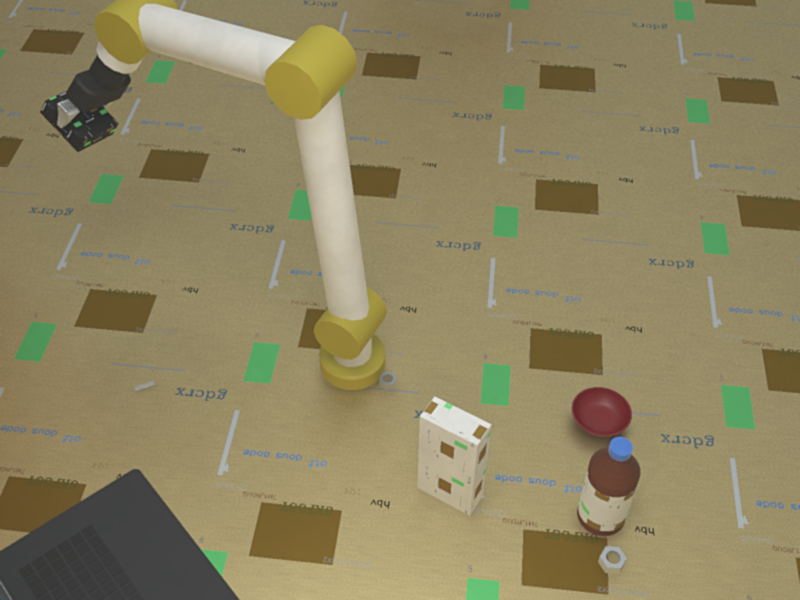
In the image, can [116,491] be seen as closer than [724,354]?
Yes

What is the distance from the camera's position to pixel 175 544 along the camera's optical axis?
142.0 centimetres

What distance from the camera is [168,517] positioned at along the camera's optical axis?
1.449 m

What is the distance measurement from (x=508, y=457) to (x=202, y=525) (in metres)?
0.463

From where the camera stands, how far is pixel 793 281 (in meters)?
1.783

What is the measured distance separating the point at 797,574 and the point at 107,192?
1.361m

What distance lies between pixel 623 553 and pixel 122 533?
2.311ft

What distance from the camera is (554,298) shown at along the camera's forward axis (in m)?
1.753

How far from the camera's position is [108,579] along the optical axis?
1.383 meters

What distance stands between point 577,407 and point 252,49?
738mm

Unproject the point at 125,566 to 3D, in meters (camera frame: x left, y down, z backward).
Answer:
(0.379, 0.368, -1.398)

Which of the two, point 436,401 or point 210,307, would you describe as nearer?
point 436,401

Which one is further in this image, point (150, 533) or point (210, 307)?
point (210, 307)

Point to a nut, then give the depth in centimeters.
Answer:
(615, 554), 141.7 centimeters

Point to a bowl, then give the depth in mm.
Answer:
[601, 411], 1587 mm

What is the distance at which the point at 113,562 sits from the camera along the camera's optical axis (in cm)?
140.1

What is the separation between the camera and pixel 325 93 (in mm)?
1216

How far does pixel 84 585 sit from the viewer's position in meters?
1.377

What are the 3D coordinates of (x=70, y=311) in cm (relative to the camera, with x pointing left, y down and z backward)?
(56.3, 2.0, -172.8)
